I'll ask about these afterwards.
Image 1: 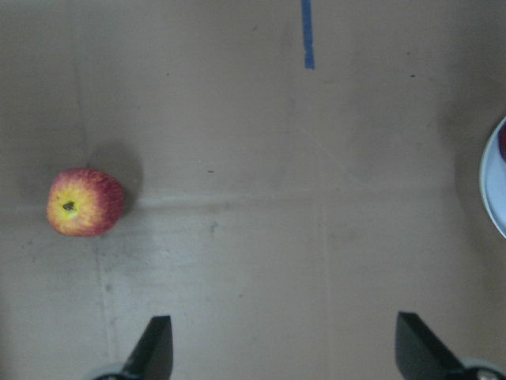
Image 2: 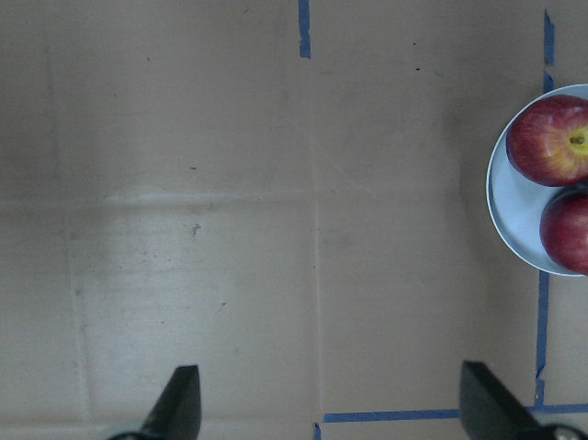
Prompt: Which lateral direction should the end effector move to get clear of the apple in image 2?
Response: left

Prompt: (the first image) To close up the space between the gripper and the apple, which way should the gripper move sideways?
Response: left

